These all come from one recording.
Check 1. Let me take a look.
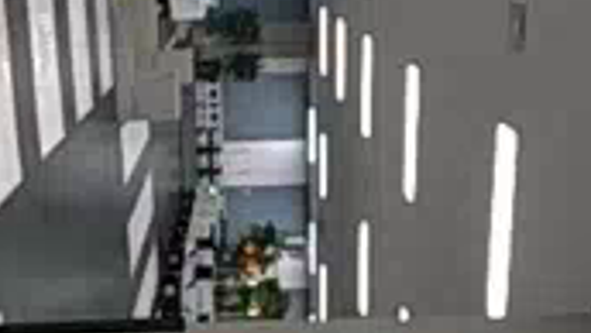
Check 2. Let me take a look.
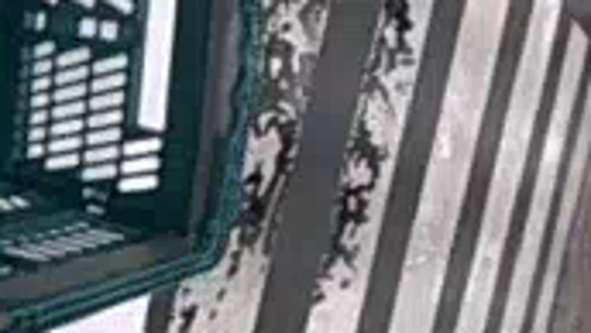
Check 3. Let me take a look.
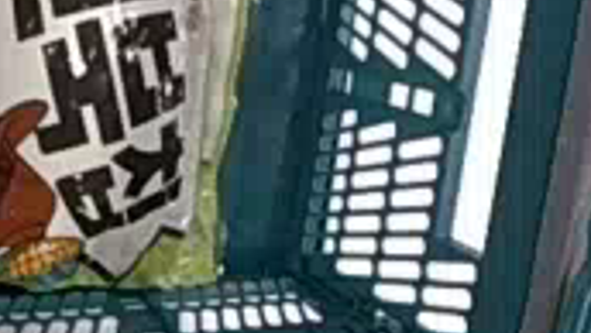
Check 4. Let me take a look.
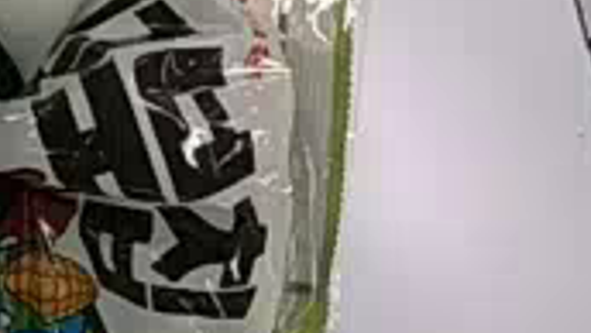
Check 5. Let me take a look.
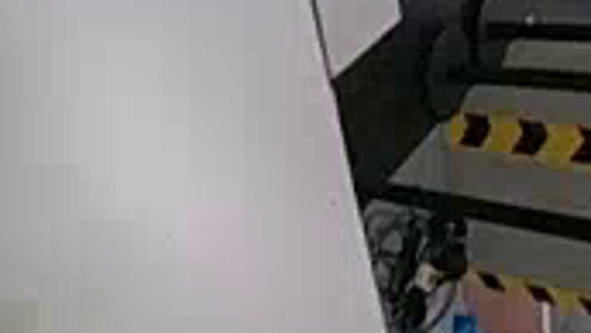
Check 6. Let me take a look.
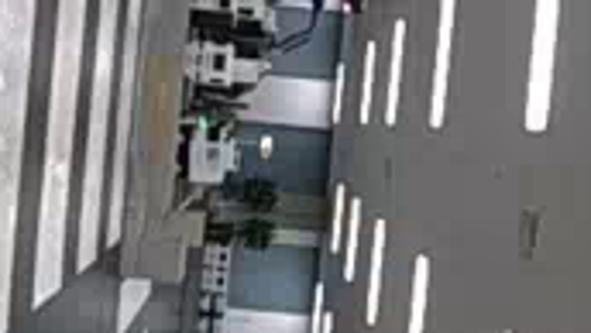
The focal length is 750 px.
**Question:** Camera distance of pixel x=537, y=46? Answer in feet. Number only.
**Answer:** 13.9

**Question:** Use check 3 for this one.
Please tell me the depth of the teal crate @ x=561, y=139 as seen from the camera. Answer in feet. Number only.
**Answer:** 0.7

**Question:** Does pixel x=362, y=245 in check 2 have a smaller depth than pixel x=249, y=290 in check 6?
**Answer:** yes

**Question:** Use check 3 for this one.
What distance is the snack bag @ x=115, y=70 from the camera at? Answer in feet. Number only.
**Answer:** 0.8

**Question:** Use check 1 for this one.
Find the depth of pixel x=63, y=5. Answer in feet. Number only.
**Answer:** 15.1

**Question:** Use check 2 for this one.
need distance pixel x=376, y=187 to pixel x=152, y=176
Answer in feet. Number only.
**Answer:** 7.8

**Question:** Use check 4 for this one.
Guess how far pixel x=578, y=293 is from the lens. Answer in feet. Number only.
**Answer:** 2.0

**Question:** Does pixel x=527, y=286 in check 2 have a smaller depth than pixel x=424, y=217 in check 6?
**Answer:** yes

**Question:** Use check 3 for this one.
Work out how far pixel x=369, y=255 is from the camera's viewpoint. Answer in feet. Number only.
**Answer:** 1.0

